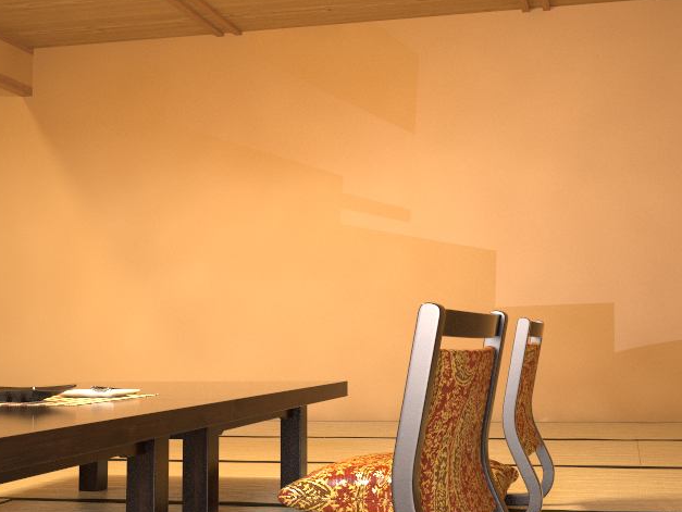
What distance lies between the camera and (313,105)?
242 inches

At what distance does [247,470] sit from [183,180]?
2996mm

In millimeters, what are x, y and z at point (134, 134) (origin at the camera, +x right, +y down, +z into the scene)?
(-1358, -806, 6499)

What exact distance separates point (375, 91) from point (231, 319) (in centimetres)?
170

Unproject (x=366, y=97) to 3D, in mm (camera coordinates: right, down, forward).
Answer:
(159, -999, 6064)

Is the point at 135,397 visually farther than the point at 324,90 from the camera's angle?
No

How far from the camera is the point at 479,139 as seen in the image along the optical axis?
5838 millimetres

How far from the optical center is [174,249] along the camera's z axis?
6.35 metres

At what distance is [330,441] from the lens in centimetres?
472

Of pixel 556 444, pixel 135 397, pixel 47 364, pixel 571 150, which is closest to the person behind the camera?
pixel 135 397

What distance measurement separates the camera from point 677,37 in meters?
5.55

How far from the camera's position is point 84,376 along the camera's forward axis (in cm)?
645

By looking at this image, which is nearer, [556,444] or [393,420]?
[556,444]

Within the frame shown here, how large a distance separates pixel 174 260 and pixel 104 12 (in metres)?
1.59

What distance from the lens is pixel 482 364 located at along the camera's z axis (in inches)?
61.9

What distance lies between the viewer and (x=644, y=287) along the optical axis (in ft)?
18.0

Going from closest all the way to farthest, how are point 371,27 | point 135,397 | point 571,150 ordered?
point 135,397 < point 571,150 < point 371,27

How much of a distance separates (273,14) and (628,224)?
251cm

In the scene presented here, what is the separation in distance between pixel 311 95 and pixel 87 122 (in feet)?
5.15

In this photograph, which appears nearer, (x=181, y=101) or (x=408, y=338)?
(x=408, y=338)

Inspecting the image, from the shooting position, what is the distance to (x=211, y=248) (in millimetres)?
6278

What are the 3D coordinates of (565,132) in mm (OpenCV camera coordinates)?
(1343, -745, 5695)

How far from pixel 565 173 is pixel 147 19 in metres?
2.76
